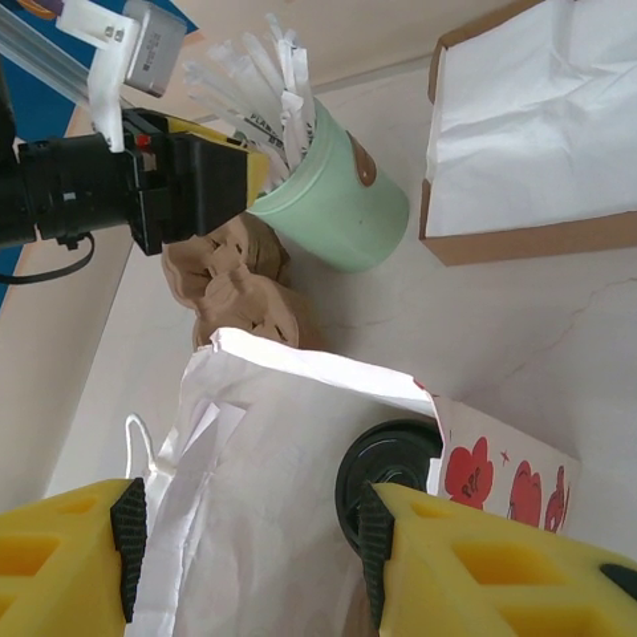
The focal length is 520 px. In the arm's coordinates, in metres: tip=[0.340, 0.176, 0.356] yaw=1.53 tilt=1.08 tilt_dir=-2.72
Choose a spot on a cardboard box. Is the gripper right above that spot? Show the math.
Cardboard box: at (629, 228)
Where the gripper would land: (591, 547)
Error right in the image ~ 0.074 m
Error up in the image ~ 0.195 m
Image right, in the arm's axes = (cos(yaw), sin(yaw)) = (cos(1.53), sin(1.53)) = (0.041, 0.999)
Image up, in the arm's axes = (-sin(yaw), cos(yaw)) = (-0.999, 0.041)
Move = error right * image right + error up * image up = 0.074 * (0.041, 0.999) + 0.195 * (-0.999, 0.041) = (-0.192, 0.082) m
New position = tip + move = (0.340, 0.176) + (-0.192, 0.082) = (0.148, 0.258) m
Length of the move = sqrt((-0.192)**2 + 0.082**2) = 0.209 m
Lined up (within 0.02 m)? 0.209 >= 0.02, so no
